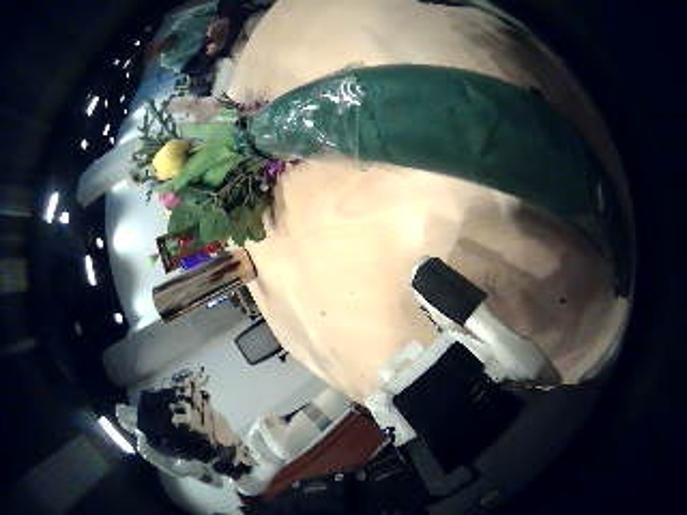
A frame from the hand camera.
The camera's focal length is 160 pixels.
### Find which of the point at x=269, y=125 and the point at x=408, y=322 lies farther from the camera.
the point at x=408, y=322

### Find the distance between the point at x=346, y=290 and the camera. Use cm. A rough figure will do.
16 cm

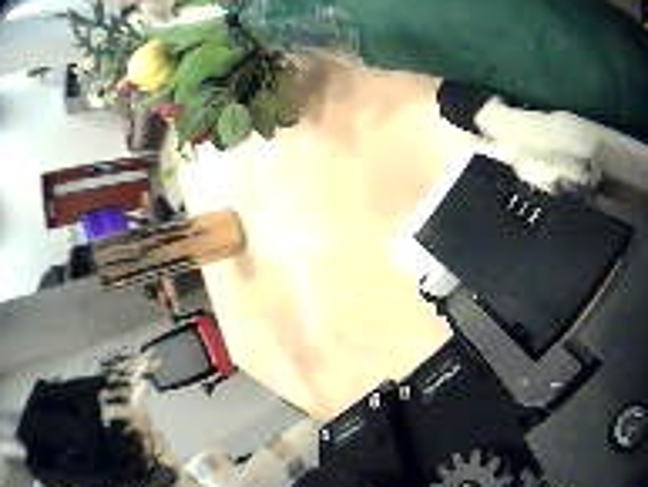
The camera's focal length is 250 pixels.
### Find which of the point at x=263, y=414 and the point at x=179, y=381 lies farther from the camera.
the point at x=263, y=414

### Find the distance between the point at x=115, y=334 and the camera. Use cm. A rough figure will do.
184 cm

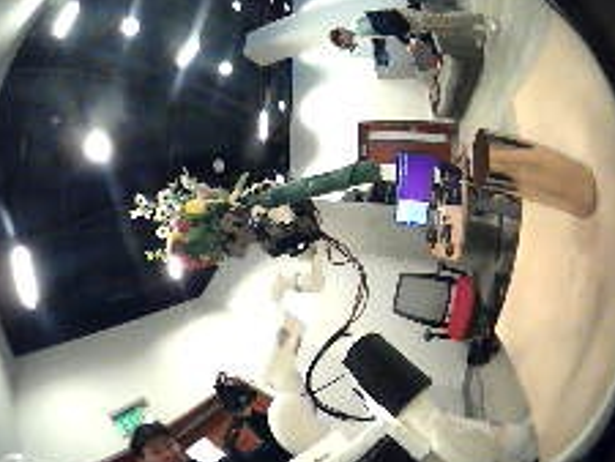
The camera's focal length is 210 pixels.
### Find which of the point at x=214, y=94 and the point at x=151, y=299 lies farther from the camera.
the point at x=214, y=94

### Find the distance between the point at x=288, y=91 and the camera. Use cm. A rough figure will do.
417 cm

